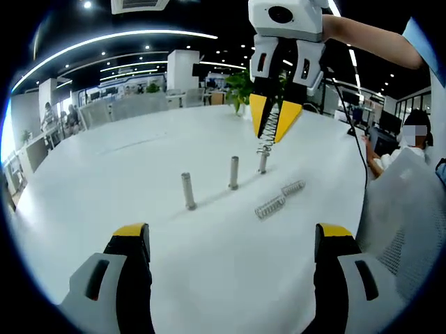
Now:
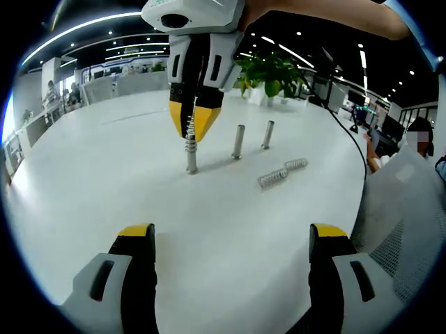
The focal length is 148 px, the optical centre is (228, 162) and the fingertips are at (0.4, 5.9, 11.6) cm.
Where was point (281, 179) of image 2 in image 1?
[279, 206]
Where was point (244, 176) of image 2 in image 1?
[242, 207]
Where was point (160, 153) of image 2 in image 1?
[160, 187]
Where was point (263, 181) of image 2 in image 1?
[261, 212]
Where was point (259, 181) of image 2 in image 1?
[257, 213]
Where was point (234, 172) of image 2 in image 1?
[232, 203]
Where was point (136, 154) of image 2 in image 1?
[137, 188]
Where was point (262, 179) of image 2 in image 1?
[259, 210]
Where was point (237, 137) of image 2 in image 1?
[232, 168]
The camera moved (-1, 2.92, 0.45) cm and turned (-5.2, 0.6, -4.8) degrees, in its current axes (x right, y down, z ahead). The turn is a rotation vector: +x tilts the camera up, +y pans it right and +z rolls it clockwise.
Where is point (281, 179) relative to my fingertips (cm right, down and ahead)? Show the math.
Same point in image 1: (279, 206)
Lens distortion: too large to triangulate
Estimated depth ~ 22.2 cm
Right of the camera ~ 8.3 cm
Down from the camera ~ 2.7 cm
Offset = (right, down, depth) - fingertips = (8.3, 2.7, 22.2) - (0.4, 5.9, 11.6) = (7.9, -3.2, 10.6) cm
Between the fingers? no
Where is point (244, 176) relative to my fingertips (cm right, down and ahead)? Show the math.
Same point in image 1: (242, 207)
Lens distortion: too large to triangulate
Estimated depth ~ 22.2 cm
Right of the camera = (x - centre x) * depth / focal length = (244 - 228) * 22.2 / 148 = 2.4 cm
Down from the camera = (y - centre y) * depth / focal length = (176 - 162) * 22.2 / 148 = 2.1 cm
Offset = (right, down, depth) - fingertips = (2.4, 2.1, 22.2) - (0.4, 5.9, 11.6) = (2.0, -3.8, 10.6) cm
Between the fingers? no
